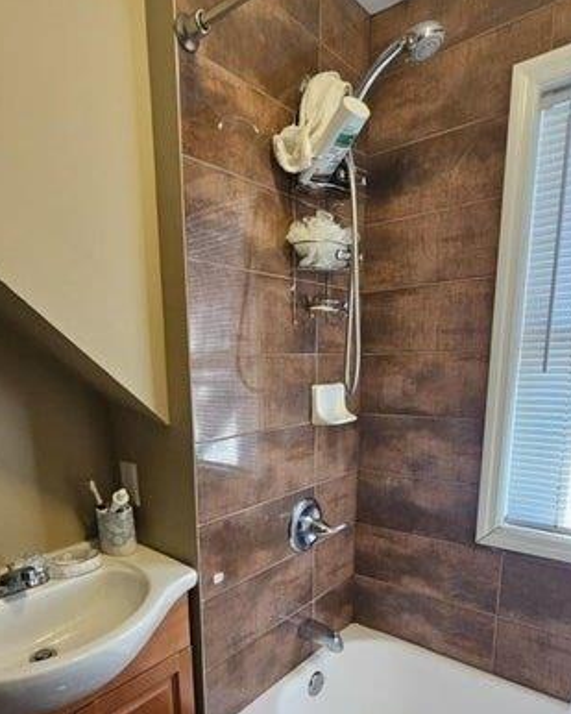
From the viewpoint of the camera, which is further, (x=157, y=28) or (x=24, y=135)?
(x=157, y=28)

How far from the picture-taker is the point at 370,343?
5.71ft

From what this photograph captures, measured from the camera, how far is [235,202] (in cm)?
127

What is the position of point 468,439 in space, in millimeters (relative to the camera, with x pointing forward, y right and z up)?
(1538, 593, -282)

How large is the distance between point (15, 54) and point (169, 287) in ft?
1.69

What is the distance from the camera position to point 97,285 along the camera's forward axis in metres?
1.07

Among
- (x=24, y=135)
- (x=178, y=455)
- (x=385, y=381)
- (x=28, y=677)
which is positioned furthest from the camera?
(x=385, y=381)

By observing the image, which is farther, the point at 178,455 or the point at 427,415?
the point at 427,415

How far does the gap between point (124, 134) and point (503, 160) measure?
3.49ft

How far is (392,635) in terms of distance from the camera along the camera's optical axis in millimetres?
1698

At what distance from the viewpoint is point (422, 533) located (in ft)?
5.31

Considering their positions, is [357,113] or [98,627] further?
[357,113]

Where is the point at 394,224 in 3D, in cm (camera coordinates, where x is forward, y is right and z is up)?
(169, 36, 43)

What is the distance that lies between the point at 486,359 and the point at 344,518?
0.75 metres

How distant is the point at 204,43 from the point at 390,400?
3.80ft

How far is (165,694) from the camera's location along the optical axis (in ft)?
3.48

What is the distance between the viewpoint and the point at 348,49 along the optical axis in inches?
65.3

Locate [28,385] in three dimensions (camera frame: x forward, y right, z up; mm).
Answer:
(1214, -698, -84)

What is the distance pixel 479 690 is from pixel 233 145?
1830 mm

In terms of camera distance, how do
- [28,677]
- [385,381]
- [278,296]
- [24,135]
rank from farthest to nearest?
[385,381], [278,296], [24,135], [28,677]

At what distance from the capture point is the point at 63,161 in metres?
1.03

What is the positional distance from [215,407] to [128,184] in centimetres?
57

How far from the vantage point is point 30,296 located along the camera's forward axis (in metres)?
0.96
